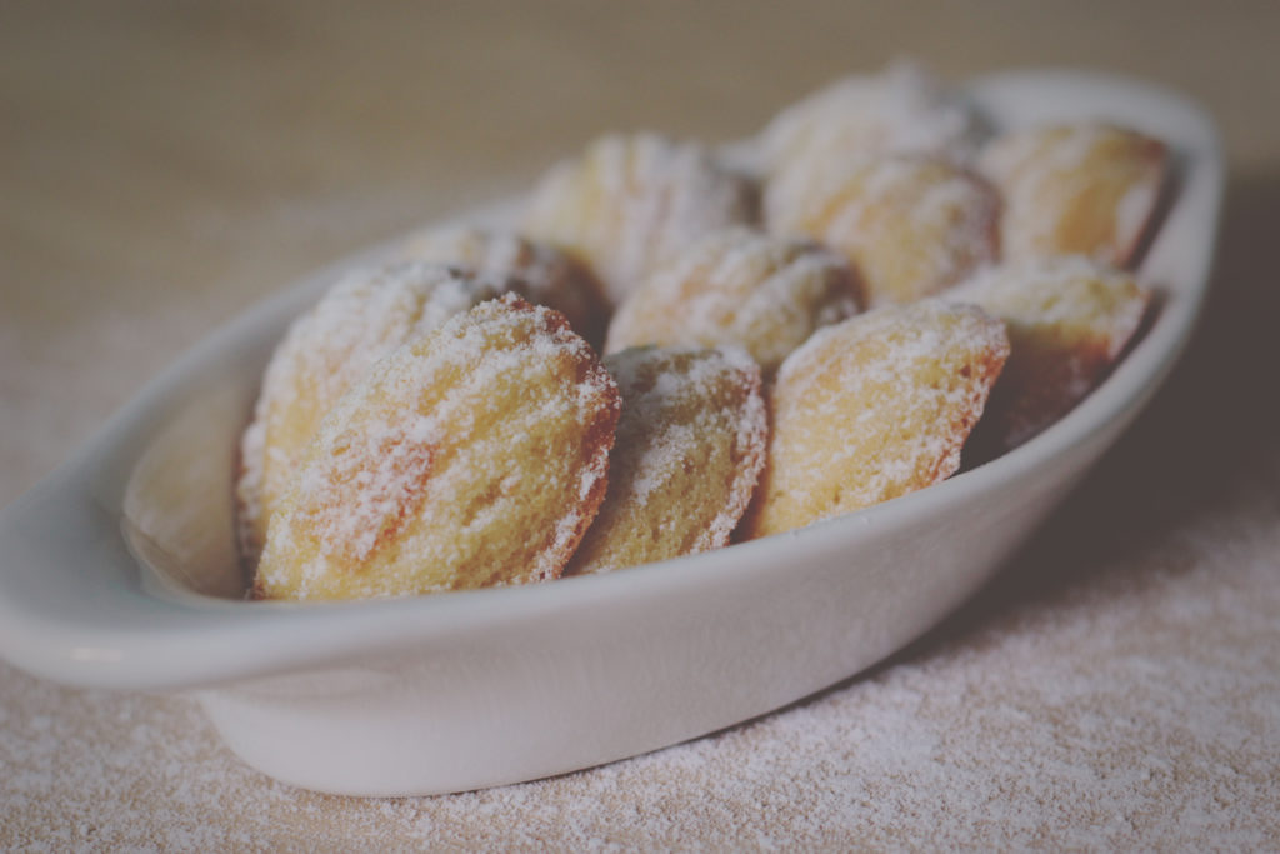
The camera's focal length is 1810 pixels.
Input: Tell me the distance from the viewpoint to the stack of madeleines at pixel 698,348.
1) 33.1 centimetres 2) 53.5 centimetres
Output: 1
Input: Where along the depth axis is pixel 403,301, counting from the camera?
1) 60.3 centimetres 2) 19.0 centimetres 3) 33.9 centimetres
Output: 3
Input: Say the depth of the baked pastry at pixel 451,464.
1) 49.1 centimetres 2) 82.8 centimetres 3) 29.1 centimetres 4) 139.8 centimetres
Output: 3
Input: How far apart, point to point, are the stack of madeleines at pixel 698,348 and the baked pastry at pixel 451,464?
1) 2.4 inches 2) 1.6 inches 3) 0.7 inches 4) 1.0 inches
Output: 1
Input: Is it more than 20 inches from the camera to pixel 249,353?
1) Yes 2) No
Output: 2
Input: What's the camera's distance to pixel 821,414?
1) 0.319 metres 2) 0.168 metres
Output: 1
